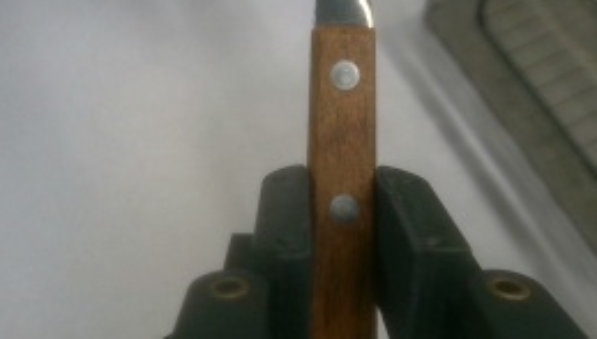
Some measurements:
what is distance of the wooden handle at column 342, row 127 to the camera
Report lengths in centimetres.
In camera coordinates, the wooden handle at column 342, row 127 has a depth of 8.5 centimetres.
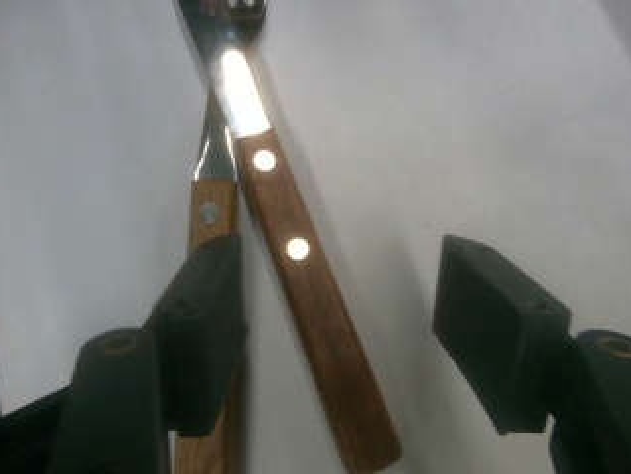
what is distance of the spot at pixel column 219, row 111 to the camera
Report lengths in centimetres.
In camera coordinates, the spot at pixel column 219, row 111 has a depth of 13.1 centimetres.
